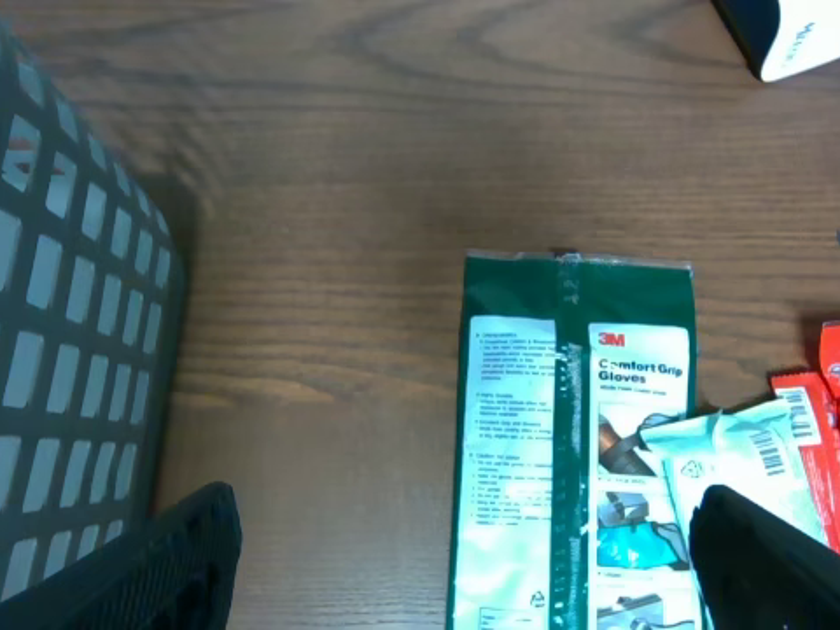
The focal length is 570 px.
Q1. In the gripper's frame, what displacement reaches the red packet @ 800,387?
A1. 194mm right / 107mm down / 201mm forward.

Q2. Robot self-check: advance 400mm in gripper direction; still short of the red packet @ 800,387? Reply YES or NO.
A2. NO.

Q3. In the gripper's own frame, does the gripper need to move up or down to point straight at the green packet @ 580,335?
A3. Down.

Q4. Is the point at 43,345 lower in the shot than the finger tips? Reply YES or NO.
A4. NO.

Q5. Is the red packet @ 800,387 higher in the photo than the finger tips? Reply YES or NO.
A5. YES.

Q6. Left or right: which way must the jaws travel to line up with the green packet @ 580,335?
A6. Right.

